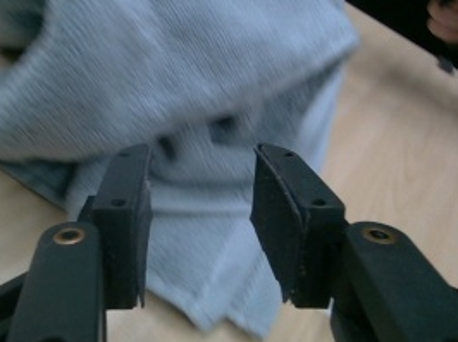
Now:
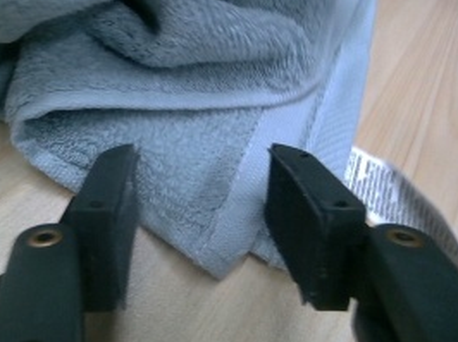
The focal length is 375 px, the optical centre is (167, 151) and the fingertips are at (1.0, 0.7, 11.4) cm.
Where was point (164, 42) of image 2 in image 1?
[177, 164]
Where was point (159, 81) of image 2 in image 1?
[170, 191]
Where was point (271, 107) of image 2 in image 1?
[245, 213]
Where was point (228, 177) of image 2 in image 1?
[212, 260]
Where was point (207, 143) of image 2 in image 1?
[199, 237]
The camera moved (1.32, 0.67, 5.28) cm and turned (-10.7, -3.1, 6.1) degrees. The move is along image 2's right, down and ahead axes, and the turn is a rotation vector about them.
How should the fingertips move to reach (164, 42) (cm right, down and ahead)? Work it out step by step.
Same point in image 1: (177, 164)
Lens distortion: small
Corrected for the turn = (177, 164) rotated by (10.7, 3.1, -6.1) degrees = (195, 91)
Parallax in y = 91 - 42 = 49 px
Pixels from centre = 91 - 151 = -60 px
Depth = (focal length × move down - pixels from centre × move ahead) / parallax = (375 × 0.67 - (-60) × 5.28) / 49 = (251.25 - (-316.8)) / 49 = 568.05 / 49 = 11.6 cm
Right of the camera = (x - centre x) × depth / focal length = (164 - 167) × 11.6 / 375 = -0.1 cm
Down from the camera = (y - centre y) × depth / focal length = (42 - 151) × 11.6 / 375 = -3.4 cm
From the fingertips = (right, down, depth) - fingertips = (-0.1, -3.4, 11.6) - (1.0, 0.7, 11.4) = (-1.1, -4.1, 0.2) cm
Between the fingers? no
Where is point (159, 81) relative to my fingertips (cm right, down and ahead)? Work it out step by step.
Same point in image 1: (170, 191)
Lens distortion: small
Corrected for the turn = (170, 191) rotated by (10.7, 3.1, -6.1) degrees = (191, 119)
Parallax in y = 119 - 81 = 38 px
Pixels from centre = 119 - 151 = -32 px
Depth = (focal length × move down - pixels from centre × move ahead) / parallax = (375 × 0.67 - (-32) × 5.28) / 38 = (251.25 - (-168.96)) / 38 = 420.21 / 38 = 11.1 cm
Right of the camera = (x - centre x) × depth / focal length = (159 - 167) × 11.1 / 375 = -0.2 cm
Down from the camera = (y - centre y) × depth / focal length = (81 - 151) × 11.1 / 375 = -2.1 cm
From the fingertips = (right, down, depth) - fingertips = (-0.2, -2.1, 11.1) - (1.0, 0.7, 11.4) = (-1.2, -2.8, -0.3) cm
Between the fingers? no
